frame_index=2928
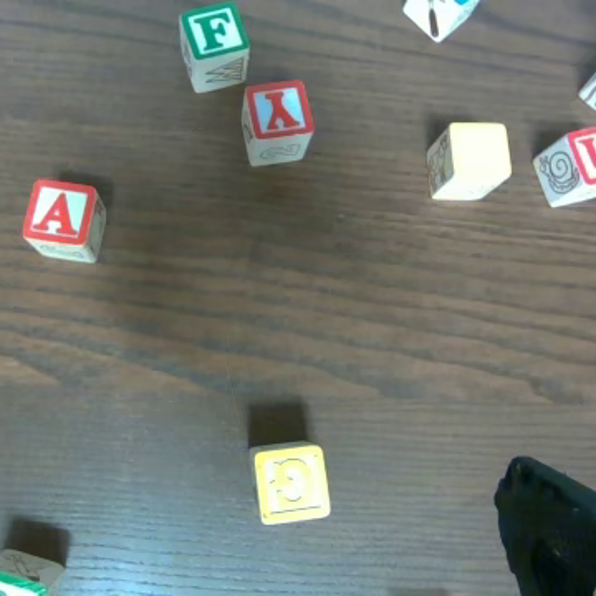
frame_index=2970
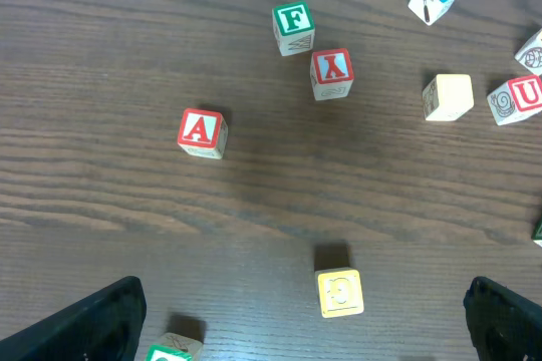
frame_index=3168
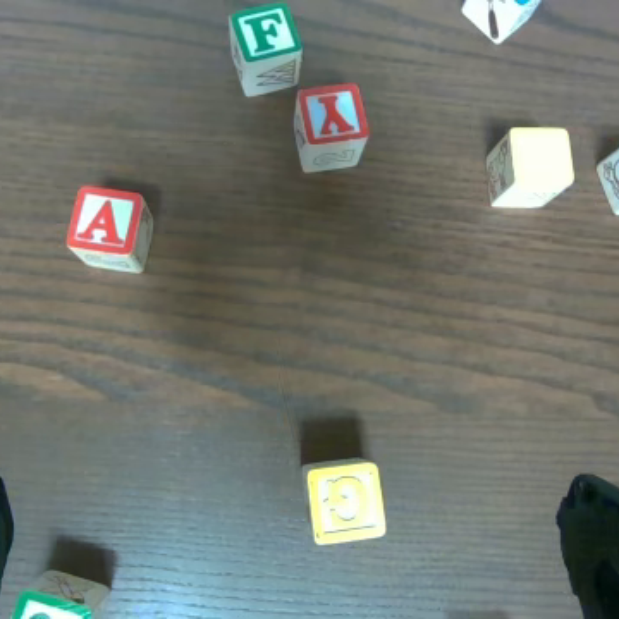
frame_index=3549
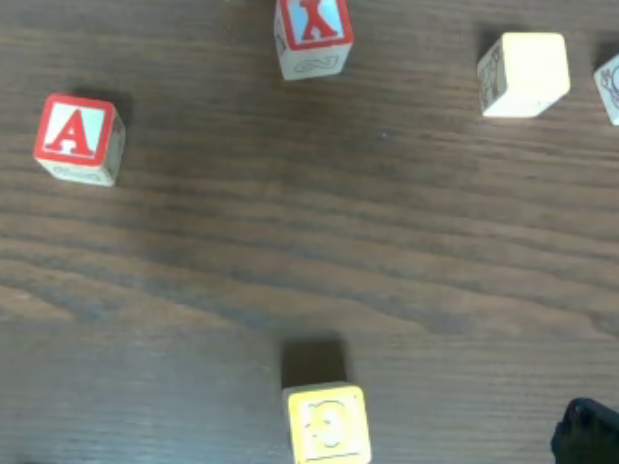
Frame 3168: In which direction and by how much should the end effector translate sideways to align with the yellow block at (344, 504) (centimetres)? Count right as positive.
2.7

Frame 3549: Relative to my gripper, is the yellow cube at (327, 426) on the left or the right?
right

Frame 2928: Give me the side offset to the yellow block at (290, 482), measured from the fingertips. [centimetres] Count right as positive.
2.7

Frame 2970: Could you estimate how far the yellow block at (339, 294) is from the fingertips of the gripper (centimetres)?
14.6

